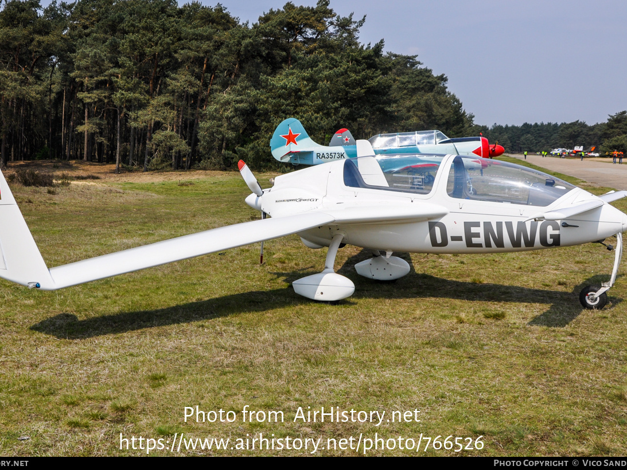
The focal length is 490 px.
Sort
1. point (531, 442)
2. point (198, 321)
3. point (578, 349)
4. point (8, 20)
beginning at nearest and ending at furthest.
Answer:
point (531, 442) → point (578, 349) → point (198, 321) → point (8, 20)

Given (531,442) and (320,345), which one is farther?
(320,345)

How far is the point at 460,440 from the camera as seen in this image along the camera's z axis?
3.77m

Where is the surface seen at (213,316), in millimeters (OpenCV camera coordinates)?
(-1410, 1139, 6863)

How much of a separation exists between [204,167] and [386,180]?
140ft

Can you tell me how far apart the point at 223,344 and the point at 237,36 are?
4509 cm

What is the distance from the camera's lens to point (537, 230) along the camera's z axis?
22.1ft

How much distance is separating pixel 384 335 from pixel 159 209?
48.5 feet

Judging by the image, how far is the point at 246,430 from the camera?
3.89m

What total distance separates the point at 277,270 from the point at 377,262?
217 cm

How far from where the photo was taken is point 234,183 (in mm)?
31324

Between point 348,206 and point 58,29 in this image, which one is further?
point 58,29

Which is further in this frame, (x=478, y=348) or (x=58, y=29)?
(x=58, y=29)

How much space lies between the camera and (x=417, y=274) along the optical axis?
376 inches

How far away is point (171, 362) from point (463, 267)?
663cm

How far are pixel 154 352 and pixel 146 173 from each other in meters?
37.4

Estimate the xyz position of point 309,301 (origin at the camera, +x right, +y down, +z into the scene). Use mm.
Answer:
(-64, 1036, 7684)

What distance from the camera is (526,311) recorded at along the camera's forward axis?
278 inches

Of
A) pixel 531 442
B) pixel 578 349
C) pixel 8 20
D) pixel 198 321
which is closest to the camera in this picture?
pixel 531 442

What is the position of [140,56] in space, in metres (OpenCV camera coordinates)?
(-16.47, -17.04, 46.46)

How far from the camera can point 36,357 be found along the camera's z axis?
5257mm

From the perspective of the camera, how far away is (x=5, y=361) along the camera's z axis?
512 centimetres

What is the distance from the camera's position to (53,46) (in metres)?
47.7
